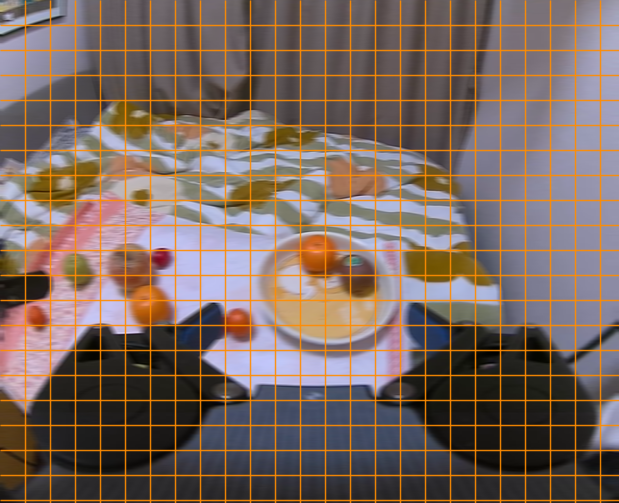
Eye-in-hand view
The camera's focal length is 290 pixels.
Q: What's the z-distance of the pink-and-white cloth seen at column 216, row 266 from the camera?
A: 44.6 centimetres
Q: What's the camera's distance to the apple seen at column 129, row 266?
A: 36.0 centimetres
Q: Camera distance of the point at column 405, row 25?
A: 96.9 centimetres
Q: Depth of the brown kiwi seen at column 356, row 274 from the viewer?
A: 40.4 centimetres
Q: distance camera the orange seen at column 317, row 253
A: 42.6 centimetres
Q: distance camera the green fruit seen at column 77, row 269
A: 35.9 centimetres
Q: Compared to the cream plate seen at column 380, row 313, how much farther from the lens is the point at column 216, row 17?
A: 57.4 centimetres
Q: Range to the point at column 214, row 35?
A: 103.0 centimetres
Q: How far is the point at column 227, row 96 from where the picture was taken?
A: 124.0 centimetres
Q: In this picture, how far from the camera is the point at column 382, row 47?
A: 108.1 centimetres
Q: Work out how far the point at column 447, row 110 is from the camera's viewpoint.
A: 121.8 centimetres
